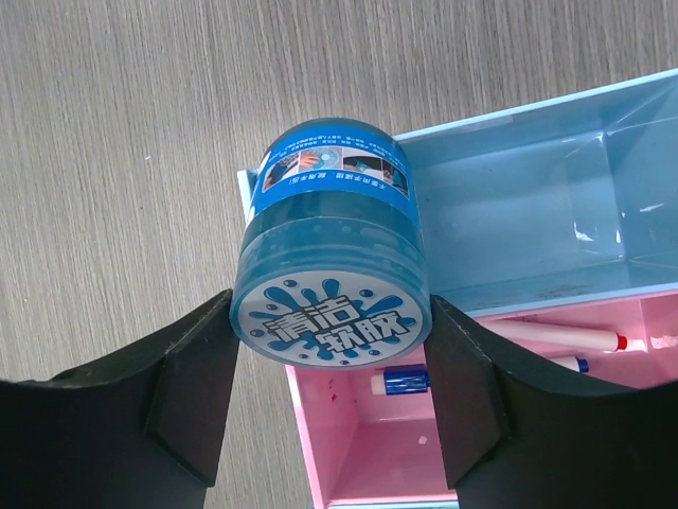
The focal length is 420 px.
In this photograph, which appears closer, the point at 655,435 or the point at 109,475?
the point at 655,435

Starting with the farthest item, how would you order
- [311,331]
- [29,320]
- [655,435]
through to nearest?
[29,320], [311,331], [655,435]

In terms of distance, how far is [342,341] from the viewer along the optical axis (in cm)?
13.1

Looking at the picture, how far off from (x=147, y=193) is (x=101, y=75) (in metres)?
0.08

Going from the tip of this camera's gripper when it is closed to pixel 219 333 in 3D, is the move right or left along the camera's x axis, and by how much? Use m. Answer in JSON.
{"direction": "left", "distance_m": 0.032}

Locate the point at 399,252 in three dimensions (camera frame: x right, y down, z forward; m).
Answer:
(0.017, 0.000, 0.120)

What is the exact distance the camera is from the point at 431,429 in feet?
0.74

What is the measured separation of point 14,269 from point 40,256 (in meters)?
0.03

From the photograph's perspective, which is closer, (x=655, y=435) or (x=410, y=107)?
(x=655, y=435)

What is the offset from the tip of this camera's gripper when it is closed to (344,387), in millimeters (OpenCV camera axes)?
(5, 56, 81)

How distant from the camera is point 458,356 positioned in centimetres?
10.6

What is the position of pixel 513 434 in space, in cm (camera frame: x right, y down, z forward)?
(3.0, 3.1, 7.2)

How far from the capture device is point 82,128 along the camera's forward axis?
0.27 meters

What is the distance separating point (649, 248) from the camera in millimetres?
182

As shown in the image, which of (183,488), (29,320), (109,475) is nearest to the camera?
(109,475)

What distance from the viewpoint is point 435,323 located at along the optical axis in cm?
12.9

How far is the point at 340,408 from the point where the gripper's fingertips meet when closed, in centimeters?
9.1

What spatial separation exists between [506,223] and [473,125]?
0.264 feet

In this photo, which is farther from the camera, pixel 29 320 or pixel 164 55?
pixel 29 320

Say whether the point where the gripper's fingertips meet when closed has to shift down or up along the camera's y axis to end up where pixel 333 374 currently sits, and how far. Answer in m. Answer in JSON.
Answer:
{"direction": "down", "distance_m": 0.045}

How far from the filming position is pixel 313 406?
0.599ft

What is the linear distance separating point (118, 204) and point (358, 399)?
198 mm

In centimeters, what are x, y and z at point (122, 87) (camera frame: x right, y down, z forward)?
(-13.9, -10.6, 26.2)

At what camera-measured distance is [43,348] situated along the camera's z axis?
295 mm

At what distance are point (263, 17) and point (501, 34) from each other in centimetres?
13.3

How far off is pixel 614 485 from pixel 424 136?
131 millimetres

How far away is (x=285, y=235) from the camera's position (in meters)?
0.12
